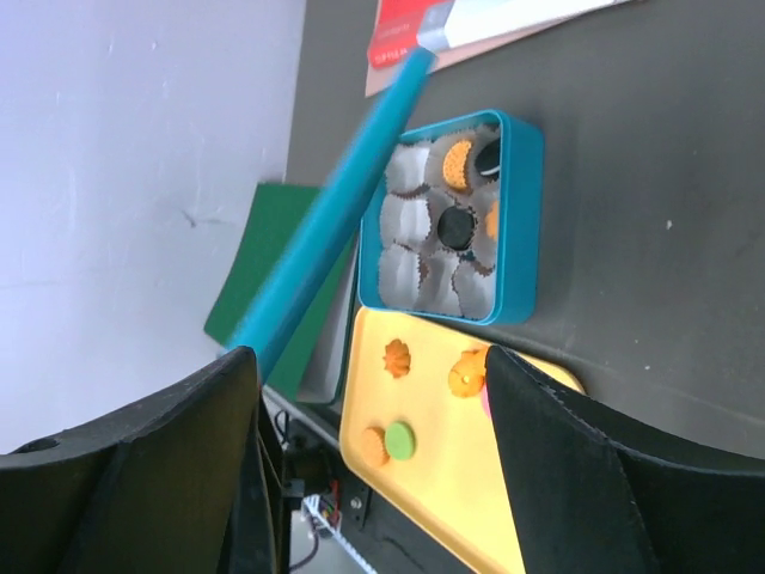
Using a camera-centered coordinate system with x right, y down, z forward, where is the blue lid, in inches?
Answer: -1.5, 0.3, 6.8
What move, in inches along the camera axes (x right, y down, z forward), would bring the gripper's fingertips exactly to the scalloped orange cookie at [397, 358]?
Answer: 0.8, 2.3, 15.5
